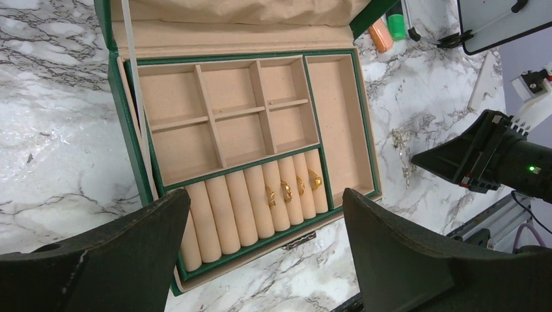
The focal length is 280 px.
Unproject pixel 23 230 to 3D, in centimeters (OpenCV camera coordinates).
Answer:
(-18.1, 5.0, 19.7)

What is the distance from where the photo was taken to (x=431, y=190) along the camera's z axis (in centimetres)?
46.9

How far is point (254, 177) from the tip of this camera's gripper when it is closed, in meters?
0.084

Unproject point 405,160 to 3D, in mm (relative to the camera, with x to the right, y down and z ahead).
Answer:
(196, 1, 432)

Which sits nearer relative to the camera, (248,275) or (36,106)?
(36,106)

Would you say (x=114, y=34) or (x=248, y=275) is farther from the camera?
(x=248, y=275)

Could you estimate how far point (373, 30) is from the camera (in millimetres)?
386

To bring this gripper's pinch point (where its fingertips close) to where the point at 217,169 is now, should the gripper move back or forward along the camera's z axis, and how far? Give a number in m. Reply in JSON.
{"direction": "forward", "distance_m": 0.066}

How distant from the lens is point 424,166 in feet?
1.347

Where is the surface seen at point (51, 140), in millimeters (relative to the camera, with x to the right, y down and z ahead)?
(-168, -14, 206)

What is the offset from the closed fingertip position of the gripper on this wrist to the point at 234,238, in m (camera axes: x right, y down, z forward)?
(-0.028, 0.044, 0.073)

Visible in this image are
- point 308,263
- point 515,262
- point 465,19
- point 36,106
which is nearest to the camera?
point 515,262

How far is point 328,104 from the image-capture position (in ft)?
0.967

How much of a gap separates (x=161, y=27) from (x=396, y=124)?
34.8 centimetres

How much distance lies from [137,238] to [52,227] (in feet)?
0.549

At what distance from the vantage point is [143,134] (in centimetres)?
16.5

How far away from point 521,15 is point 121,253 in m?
0.520

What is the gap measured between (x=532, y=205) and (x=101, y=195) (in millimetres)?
874

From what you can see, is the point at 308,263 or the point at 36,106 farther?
the point at 308,263

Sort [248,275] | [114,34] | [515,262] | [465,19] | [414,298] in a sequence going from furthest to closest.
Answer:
[465,19]
[248,275]
[114,34]
[414,298]
[515,262]

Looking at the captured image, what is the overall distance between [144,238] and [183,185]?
0.106m

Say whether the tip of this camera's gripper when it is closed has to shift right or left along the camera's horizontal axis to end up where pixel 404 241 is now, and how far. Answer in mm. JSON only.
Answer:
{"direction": "right", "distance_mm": 43}

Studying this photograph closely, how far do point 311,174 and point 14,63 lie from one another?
0.789 feet

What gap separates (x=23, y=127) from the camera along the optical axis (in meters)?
0.198

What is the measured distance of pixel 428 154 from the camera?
1.331 feet

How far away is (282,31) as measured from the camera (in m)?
0.244

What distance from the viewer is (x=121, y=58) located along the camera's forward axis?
0.578 feet
